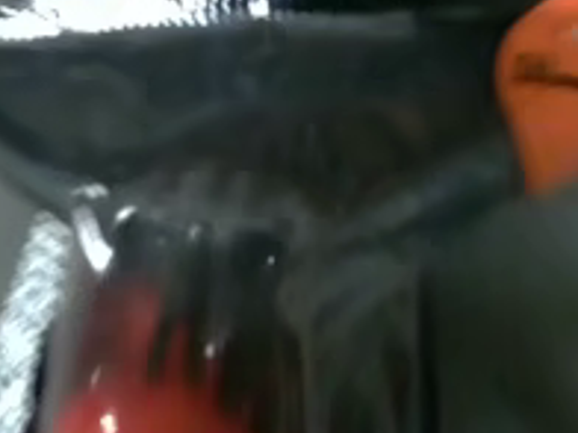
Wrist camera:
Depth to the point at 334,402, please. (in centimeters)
Maybe 8.3 centimeters.
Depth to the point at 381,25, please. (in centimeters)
Maybe 7.4 centimeters.
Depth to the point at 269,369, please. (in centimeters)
Maybe 8.0 centimeters.
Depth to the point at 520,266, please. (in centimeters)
Maybe 10.8 centimeters.
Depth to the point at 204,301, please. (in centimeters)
Maybe 7.9 centimeters.
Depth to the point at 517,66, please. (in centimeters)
Maybe 7.5 centimeters.
